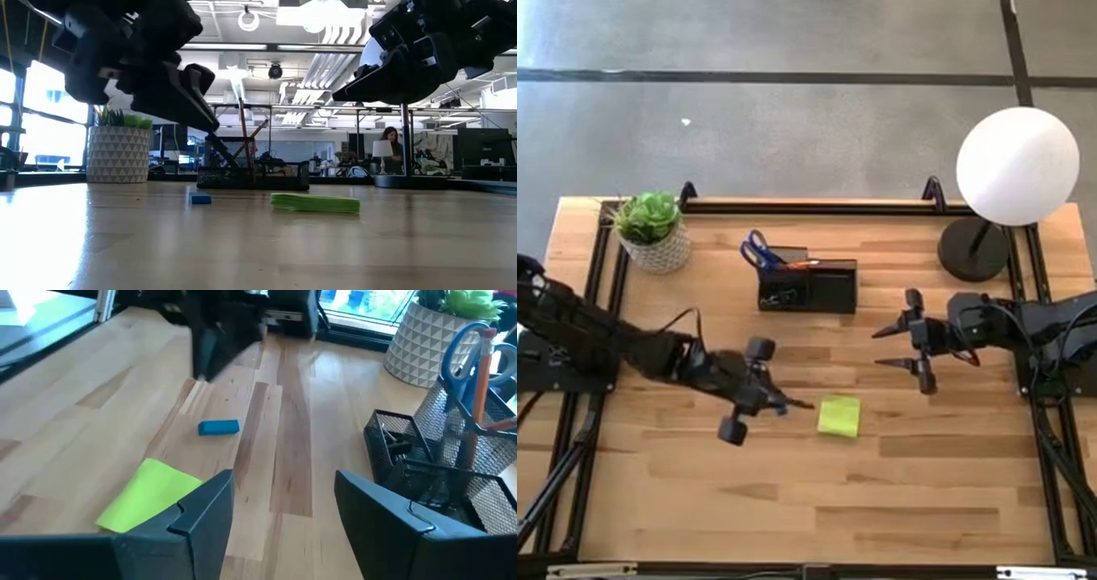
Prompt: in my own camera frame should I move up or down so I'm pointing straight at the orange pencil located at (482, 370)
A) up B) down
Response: A

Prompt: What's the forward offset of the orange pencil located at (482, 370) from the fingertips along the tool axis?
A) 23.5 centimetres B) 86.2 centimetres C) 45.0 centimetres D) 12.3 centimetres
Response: D

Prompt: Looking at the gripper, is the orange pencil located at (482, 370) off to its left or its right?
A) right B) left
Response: A

